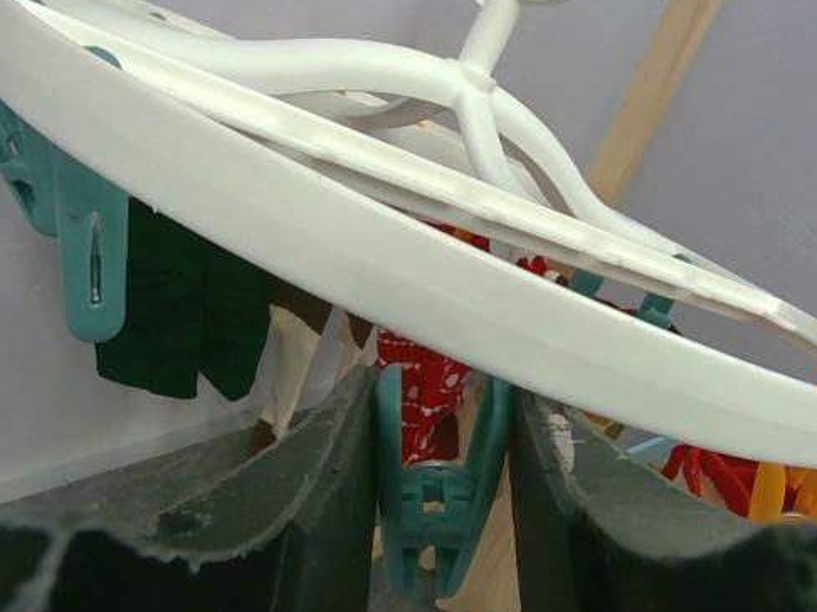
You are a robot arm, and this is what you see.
The range from the camera to the teal clip at pixel (459,486) is 0.132m.
The left/right gap between the gripper fingers and the teal clip at pixel (459,486) measures 0.003m to the right.
